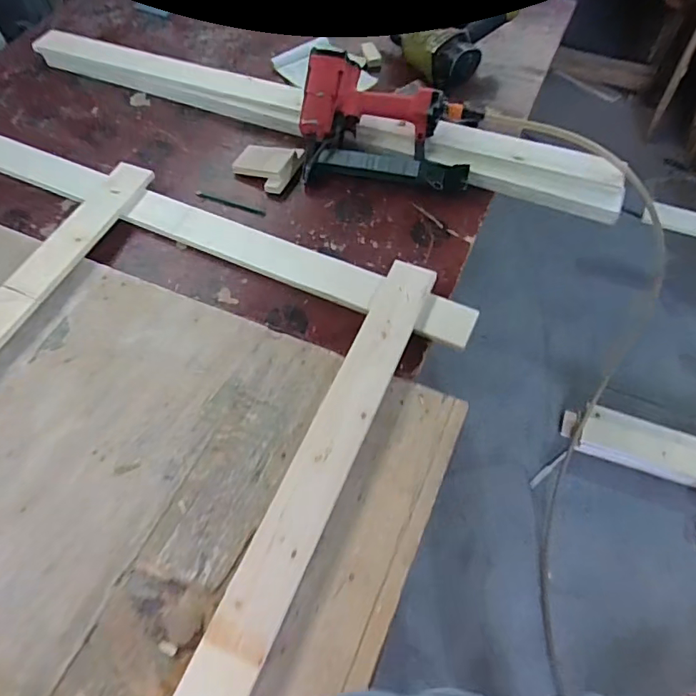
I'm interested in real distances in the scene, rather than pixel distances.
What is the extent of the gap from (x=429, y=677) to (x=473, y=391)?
0.70 metres

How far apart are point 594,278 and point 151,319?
49.51 inches

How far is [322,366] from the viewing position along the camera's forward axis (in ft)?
2.45

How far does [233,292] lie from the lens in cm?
82.9

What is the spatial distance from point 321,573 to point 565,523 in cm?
85.4

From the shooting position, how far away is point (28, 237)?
34.89 inches

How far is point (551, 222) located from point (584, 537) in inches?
35.10

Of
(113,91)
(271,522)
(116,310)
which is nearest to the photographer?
(271,522)

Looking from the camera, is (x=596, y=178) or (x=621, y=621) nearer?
(x=596, y=178)

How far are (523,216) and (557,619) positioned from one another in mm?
1096

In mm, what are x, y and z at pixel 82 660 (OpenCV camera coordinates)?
(-296, 349, 564)

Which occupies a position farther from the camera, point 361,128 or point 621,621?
point 621,621

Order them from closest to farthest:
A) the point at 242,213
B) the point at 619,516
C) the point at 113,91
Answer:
the point at 242,213, the point at 113,91, the point at 619,516

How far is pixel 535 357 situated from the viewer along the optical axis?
58.67 inches

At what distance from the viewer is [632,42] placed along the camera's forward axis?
6.163 ft

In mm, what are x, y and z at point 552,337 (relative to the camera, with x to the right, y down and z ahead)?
(628, -32, 1551)

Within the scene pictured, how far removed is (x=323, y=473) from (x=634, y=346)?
3.936 feet

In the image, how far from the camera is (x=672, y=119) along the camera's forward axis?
1.84 m

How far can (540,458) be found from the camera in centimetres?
132.4

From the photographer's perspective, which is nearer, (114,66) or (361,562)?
(361,562)

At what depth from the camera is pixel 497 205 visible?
1567mm

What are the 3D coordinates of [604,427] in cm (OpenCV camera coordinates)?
(68.5, 21.3, 135.2)

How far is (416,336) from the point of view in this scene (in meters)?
0.77
